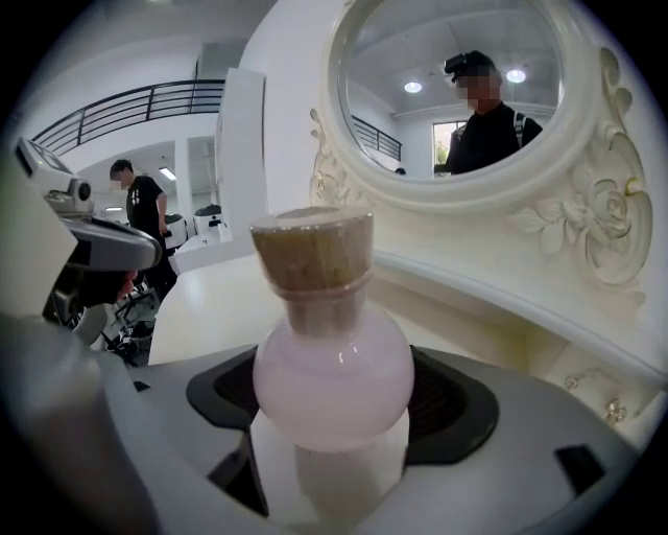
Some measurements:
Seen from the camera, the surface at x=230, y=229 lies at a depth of 32.3 inches.
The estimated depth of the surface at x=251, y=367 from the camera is 3.0 inches.
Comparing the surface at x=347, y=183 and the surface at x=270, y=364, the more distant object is the surface at x=347, y=183.
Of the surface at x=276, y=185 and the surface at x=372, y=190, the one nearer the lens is the surface at x=372, y=190.
